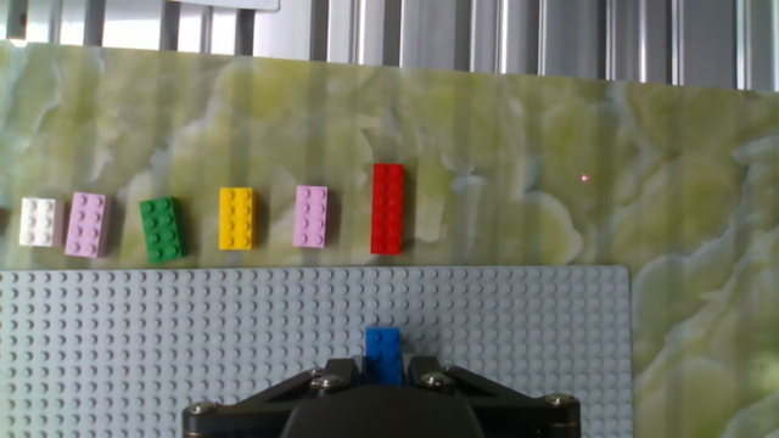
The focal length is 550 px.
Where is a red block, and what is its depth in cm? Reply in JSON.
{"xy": [387, 172], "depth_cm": 28.8}
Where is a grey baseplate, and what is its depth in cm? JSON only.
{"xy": [130, 342], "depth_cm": 28.2}
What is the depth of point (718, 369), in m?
0.30
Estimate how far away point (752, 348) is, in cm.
30.5
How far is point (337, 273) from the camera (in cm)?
29.0
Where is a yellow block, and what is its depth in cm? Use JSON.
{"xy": [236, 198], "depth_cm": 28.2}
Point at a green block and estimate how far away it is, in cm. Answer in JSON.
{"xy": [158, 208], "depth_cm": 28.0}
